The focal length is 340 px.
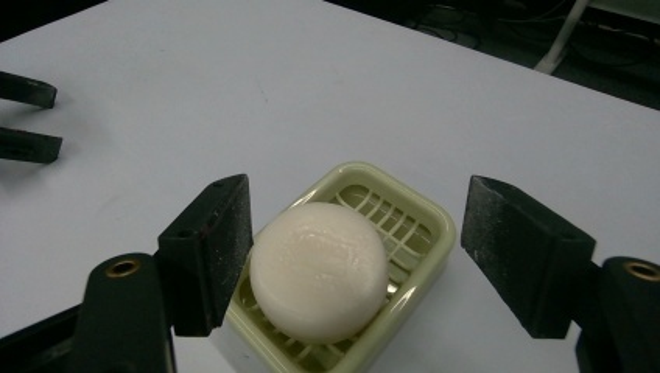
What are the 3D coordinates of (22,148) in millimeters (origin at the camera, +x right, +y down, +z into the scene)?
(-231, -28, 253)

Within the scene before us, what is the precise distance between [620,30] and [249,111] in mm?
1938

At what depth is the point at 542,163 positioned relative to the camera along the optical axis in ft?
0.817

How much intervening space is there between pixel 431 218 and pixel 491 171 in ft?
0.287

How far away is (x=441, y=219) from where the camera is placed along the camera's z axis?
18.7cm

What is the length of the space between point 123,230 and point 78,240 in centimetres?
3.0

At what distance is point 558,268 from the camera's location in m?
0.069

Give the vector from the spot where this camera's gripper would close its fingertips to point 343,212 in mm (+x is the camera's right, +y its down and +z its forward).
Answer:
(-2, 6, 58)

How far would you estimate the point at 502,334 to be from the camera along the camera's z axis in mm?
180

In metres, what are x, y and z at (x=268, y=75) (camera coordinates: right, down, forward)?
(-0.060, -0.109, 0.333)

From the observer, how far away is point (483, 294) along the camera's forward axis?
0.193 m

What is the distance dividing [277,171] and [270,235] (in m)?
0.100

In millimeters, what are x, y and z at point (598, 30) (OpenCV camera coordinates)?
(1231, -715, 1537)

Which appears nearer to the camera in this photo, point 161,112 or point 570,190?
point 570,190

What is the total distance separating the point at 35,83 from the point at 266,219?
10.37 inches

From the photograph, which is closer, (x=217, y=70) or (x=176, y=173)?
(x=176, y=173)

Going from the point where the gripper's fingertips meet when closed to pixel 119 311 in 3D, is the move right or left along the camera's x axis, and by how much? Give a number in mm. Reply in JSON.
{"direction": "left", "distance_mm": 44}

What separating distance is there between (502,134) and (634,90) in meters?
1.483

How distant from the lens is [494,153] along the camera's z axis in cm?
25.8

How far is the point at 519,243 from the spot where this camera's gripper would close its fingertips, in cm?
5.0

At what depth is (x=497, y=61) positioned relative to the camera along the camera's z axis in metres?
0.330

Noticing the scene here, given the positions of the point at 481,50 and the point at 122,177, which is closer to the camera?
the point at 122,177

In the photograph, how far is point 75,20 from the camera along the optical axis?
42.7cm

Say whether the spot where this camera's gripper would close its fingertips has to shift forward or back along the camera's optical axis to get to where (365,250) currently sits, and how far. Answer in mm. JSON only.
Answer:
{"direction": "forward", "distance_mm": 43}

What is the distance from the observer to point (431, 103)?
297 millimetres

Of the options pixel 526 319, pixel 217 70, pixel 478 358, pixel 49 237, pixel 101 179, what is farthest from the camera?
pixel 217 70

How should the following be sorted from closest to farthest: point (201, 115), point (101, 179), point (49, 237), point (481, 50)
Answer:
point (49, 237)
point (101, 179)
point (201, 115)
point (481, 50)
